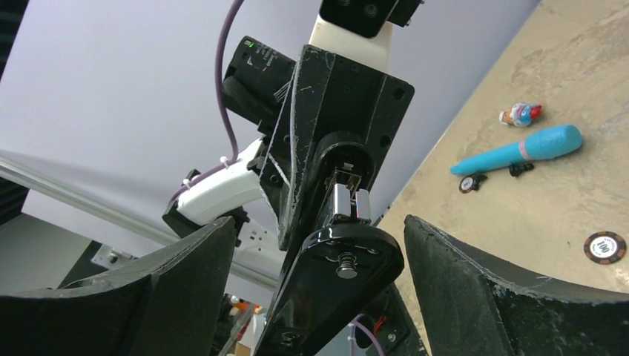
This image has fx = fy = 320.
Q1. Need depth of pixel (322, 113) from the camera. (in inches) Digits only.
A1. 7.8

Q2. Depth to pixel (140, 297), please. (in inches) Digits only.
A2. 2.8

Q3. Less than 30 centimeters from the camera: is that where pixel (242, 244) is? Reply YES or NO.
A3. NO.

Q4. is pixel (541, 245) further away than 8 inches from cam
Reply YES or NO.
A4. YES.

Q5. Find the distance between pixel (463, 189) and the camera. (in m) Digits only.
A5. 0.623

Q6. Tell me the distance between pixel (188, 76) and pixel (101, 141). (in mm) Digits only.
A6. 268

